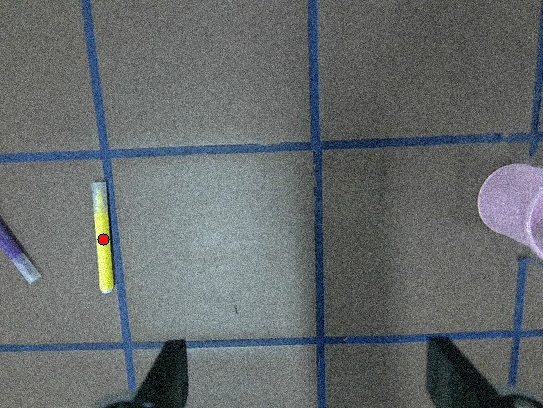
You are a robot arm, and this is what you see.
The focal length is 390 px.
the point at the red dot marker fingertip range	0.366 metres.
